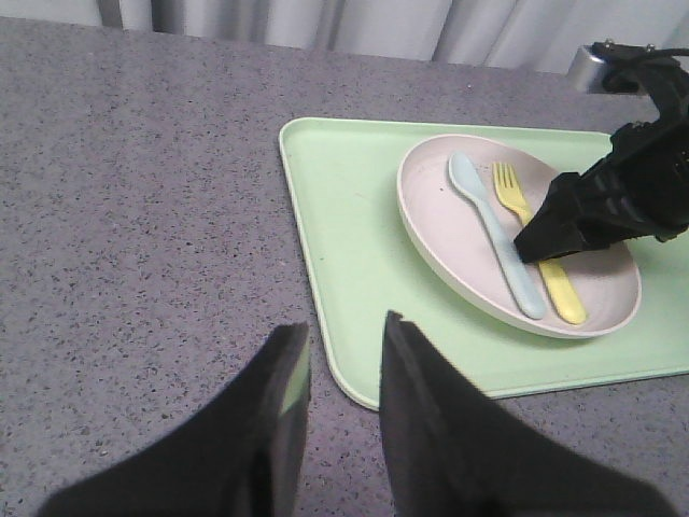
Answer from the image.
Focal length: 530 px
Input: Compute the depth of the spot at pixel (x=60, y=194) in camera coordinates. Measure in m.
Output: 0.357 m
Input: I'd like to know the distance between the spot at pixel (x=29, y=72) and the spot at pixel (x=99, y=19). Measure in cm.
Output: 10.4 cm
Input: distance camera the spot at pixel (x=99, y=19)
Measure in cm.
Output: 50.6 cm
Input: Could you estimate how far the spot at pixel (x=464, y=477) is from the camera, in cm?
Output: 6.4 cm
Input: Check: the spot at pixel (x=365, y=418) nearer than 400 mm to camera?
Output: Yes
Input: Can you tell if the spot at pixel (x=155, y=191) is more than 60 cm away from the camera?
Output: No
